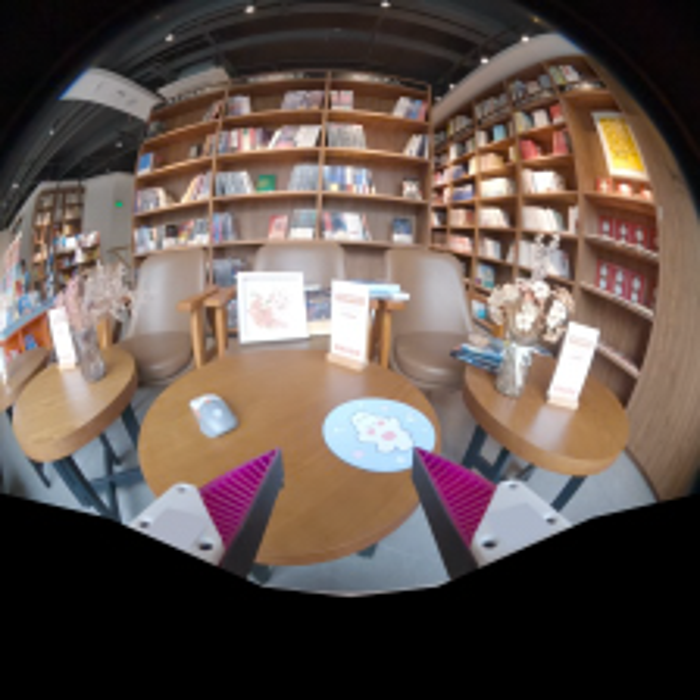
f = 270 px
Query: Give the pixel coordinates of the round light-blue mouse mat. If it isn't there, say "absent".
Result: [379, 432]
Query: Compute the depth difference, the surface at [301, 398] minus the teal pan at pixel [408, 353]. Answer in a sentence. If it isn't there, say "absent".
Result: absent
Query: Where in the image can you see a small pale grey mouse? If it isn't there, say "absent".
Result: [214, 414]
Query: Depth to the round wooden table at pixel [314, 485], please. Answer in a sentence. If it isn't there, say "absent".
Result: The round wooden table at pixel [314, 485] sits 35.1 cm from the camera.
